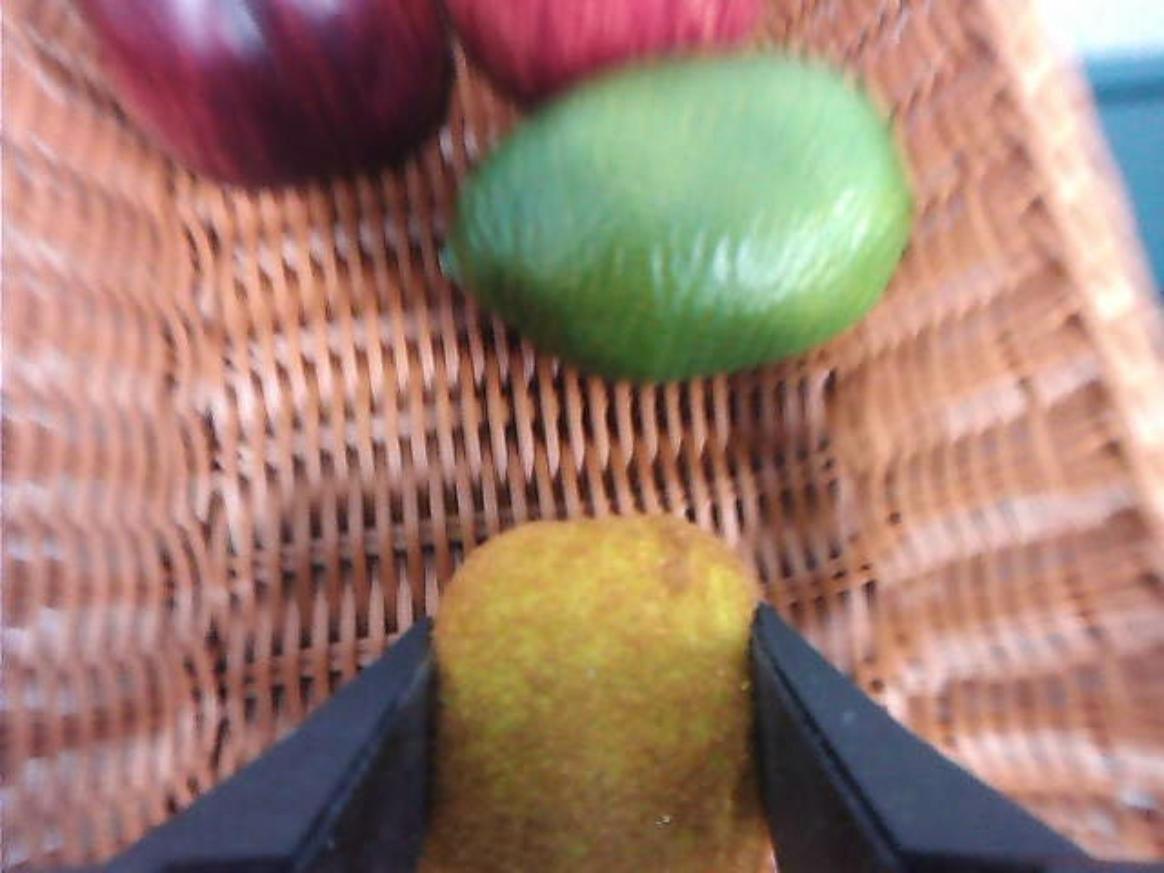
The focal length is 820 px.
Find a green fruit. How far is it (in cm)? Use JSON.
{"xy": [697, 217], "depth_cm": 13.4}
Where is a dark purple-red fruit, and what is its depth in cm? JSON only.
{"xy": [260, 91], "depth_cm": 14.1}
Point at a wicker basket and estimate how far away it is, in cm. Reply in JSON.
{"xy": [268, 428], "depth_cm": 17.0}
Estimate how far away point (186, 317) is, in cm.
17.0
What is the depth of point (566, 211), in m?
0.136
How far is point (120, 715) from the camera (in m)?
0.136
